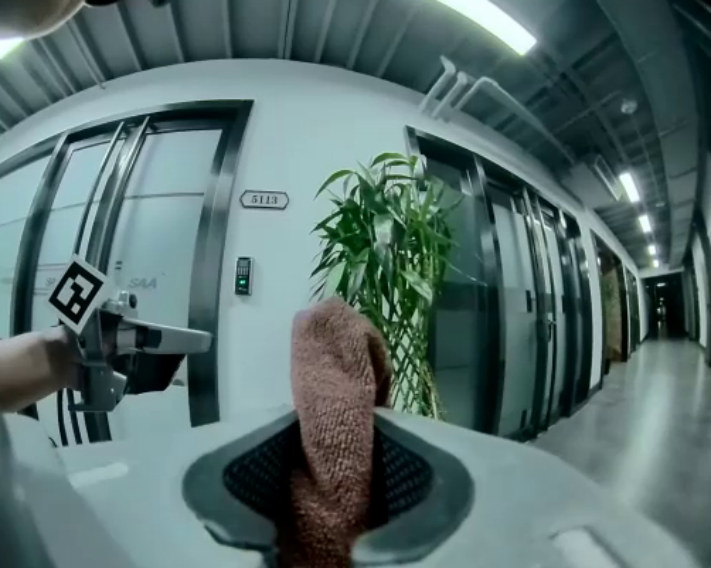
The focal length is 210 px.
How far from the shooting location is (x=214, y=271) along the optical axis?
94.4 centimetres

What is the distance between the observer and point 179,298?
90.8cm

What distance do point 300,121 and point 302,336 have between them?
1.662 m

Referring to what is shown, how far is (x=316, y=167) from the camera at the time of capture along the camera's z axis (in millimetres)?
1210

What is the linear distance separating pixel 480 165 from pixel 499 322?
4.613 feet

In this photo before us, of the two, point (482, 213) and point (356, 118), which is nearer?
point (356, 118)

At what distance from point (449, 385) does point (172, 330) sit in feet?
5.114

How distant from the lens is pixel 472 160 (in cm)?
173.4

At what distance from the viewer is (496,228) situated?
1.604m

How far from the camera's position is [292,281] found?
41.35 inches

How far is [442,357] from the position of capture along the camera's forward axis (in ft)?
4.393

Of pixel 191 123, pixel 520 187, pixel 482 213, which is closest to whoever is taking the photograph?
pixel 191 123

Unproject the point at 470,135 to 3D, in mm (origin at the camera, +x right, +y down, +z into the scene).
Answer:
(1190, -1507, 1840)

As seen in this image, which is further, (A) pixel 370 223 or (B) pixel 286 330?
(B) pixel 286 330

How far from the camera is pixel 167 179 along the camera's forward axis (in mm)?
977

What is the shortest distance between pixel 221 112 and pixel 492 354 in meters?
2.610

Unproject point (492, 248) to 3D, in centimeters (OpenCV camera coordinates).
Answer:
(107.1, -28.5, 155.0)

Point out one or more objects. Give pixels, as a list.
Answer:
- cloth [332, 402]
